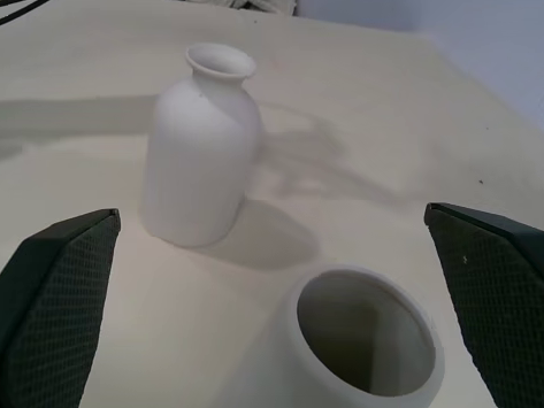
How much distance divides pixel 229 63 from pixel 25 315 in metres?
0.25

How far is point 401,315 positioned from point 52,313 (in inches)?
5.45

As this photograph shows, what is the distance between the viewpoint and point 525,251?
75 millimetres

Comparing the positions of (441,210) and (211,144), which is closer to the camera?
(441,210)

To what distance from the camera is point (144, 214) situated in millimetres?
331

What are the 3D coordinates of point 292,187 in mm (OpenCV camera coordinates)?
(18, -15, 419)

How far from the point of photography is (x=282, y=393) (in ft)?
0.50

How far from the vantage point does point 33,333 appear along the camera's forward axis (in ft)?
0.20

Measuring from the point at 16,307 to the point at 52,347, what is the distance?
10 mm

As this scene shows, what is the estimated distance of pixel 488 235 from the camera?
0.270 feet

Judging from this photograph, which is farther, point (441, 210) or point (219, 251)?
point (219, 251)

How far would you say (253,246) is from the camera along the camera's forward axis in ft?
1.16

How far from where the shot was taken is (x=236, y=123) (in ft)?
0.91

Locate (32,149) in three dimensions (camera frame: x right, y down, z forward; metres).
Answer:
(-0.199, -0.045, 0.361)

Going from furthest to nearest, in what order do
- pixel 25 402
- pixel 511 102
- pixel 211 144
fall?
pixel 511 102 → pixel 211 144 → pixel 25 402

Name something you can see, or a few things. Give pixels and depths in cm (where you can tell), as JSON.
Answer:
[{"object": "squat vase", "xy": [202, 148], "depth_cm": 28.1}, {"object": "cylinder vase", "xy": [358, 367]}]

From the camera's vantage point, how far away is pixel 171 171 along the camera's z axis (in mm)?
295

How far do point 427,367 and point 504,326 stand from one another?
0.290ft
